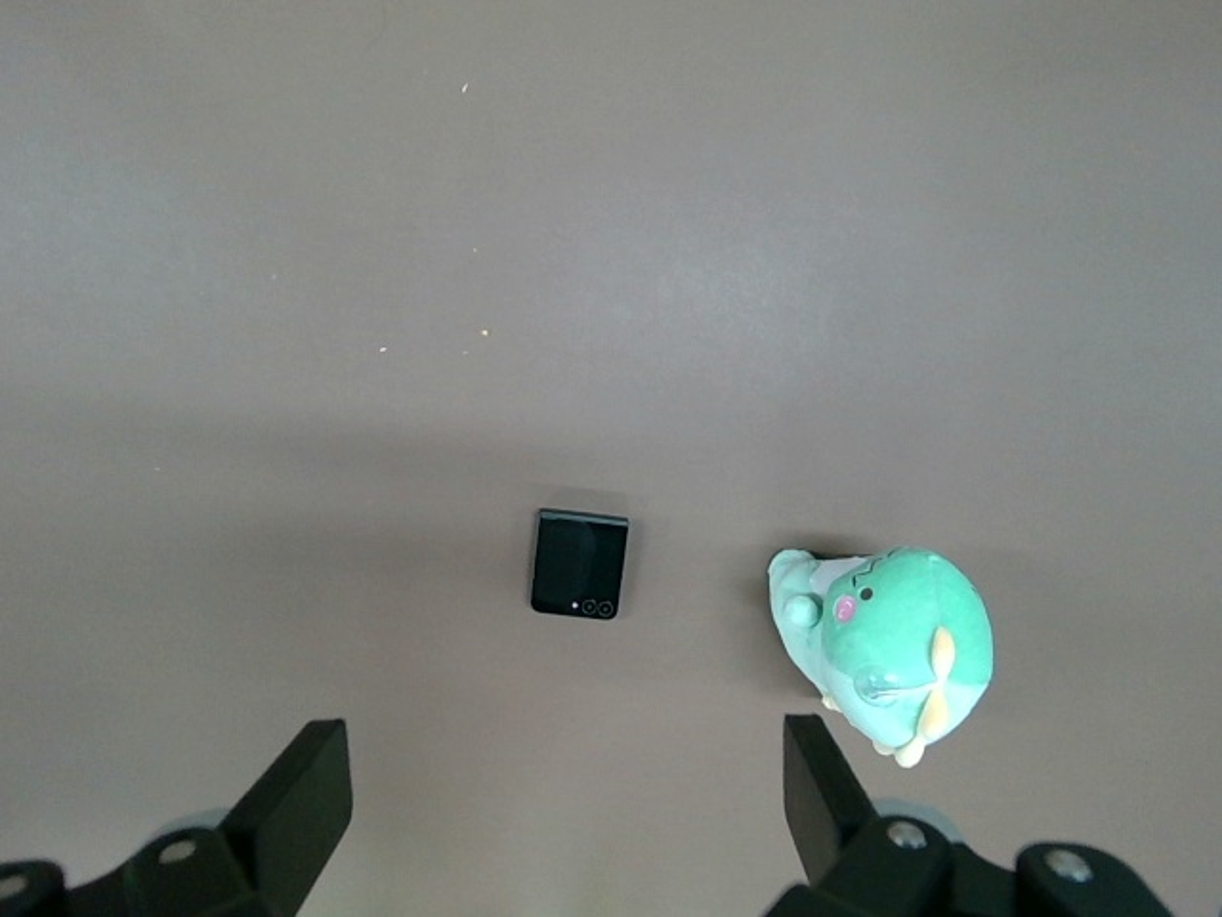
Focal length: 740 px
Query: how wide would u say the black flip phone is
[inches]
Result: About 2.7 in.
